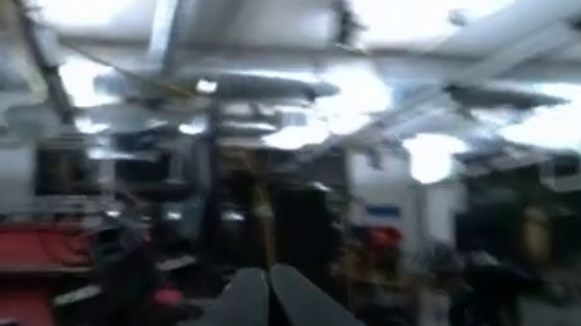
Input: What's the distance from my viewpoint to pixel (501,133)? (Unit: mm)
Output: It's roughly 6055 mm from the lens.
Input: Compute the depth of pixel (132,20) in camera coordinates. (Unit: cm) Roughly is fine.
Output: Maybe 463 cm.
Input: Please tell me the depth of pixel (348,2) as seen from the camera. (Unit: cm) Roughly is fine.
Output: I'd estimate 483 cm.
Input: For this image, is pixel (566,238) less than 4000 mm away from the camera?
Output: No.
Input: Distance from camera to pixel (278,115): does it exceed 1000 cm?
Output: No.
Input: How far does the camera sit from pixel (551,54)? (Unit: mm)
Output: Somewhere near 5866 mm.
